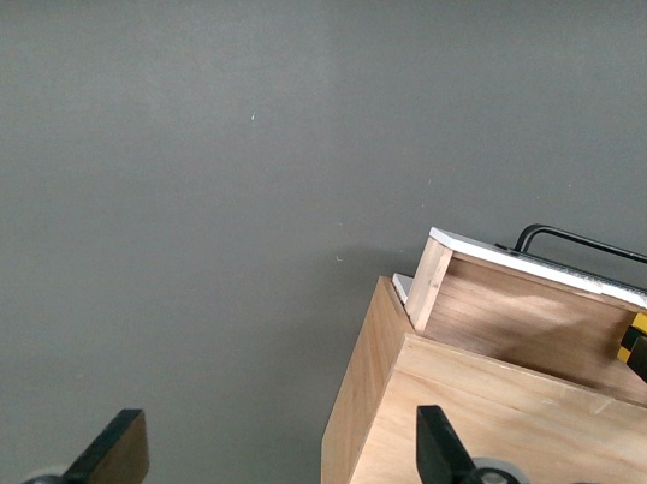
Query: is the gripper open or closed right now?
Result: the gripper is open.
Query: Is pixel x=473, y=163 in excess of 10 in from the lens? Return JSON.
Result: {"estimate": true}
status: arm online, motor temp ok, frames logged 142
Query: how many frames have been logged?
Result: 142 frames
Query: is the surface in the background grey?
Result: yes, the background surface is grey.
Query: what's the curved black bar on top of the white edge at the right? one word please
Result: handle
